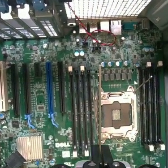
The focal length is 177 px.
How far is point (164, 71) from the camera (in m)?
0.323
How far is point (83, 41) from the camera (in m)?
0.318
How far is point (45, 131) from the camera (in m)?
0.321
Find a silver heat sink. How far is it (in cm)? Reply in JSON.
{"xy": [29, 147], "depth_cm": 31.7}
